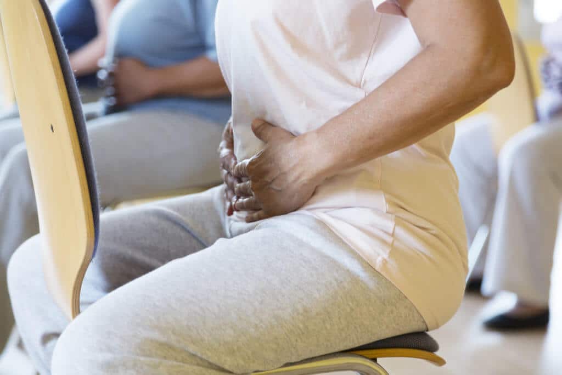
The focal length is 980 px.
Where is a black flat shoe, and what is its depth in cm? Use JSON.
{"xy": [517, 322], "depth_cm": 253.5}
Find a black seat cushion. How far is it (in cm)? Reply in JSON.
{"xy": [404, 342], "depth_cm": 148.9}
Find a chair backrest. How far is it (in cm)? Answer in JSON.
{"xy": [513, 101], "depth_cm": 264.5}
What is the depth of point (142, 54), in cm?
238.4
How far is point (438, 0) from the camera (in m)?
1.407
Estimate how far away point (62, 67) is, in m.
1.441
